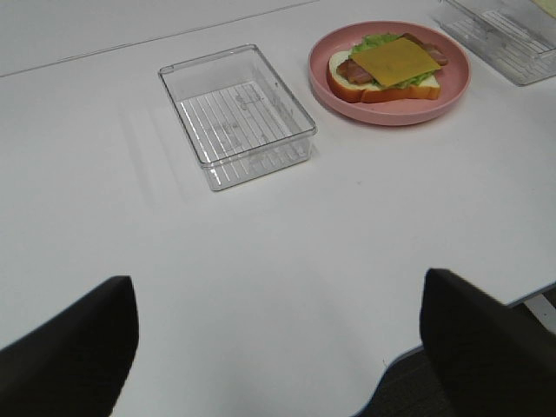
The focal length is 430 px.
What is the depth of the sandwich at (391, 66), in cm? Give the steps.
Actual span: about 15.6 cm
Opposite edges: (327, 70), (446, 64)
Span in pixels = sqrt((446 - 327)^2 + (70 - 64)^2) = 119 px
Depth = focal length * actual span / span in pixels = 430 * 15.6 / 119 = 56.4 cm
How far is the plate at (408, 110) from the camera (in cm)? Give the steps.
Actual span: about 20.2 cm
Opposite edges: (309, 73), (469, 73)
Span in pixels = 469 - 309 = 160 px
Depth = focal length * actual span / span in pixels = 430 * 20.2 / 160 = 54.3 cm
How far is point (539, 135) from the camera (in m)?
0.510
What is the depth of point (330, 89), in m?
0.568
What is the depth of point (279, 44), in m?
0.659
